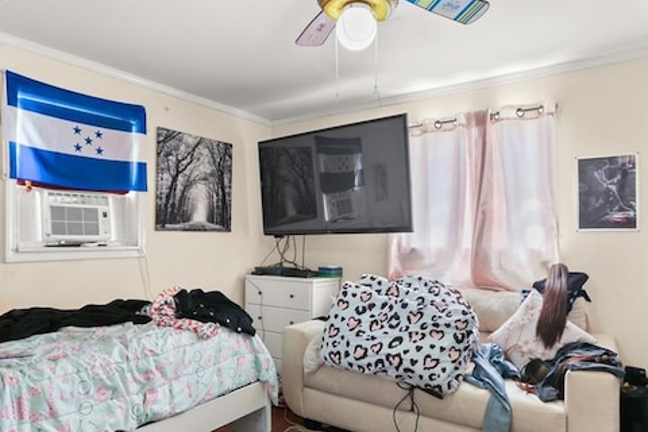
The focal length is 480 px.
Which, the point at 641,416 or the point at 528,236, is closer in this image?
the point at 641,416

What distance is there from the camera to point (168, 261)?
3.61 metres

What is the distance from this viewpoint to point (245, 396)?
8.58 ft

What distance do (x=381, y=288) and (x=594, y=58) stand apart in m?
1.98

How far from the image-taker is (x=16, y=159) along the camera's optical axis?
2.71 metres

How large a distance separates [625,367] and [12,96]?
13.0 feet

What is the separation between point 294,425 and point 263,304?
1.15 meters

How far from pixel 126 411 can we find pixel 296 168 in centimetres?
224

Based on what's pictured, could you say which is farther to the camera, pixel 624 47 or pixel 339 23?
pixel 624 47

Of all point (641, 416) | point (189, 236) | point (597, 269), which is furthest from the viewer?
point (189, 236)

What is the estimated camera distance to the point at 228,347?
2.58m

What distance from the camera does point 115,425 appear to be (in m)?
1.97

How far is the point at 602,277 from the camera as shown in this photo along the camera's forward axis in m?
3.14

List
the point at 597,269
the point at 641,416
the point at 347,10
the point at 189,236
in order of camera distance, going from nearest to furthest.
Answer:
1. the point at 347,10
2. the point at 641,416
3. the point at 597,269
4. the point at 189,236

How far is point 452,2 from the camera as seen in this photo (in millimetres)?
1968

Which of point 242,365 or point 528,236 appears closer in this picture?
point 242,365

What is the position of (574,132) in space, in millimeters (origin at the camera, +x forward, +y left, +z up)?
(3252, -1625, 537)

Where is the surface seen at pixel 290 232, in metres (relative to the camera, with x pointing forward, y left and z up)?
(3.95, 0.27, -0.14)

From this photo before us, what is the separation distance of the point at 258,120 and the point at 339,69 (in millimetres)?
1364

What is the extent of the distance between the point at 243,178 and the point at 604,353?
9.90ft

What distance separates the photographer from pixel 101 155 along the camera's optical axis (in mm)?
3149

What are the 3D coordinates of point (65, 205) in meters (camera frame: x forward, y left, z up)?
(2.97, 1.62, 0.06)

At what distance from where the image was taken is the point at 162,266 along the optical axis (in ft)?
11.7
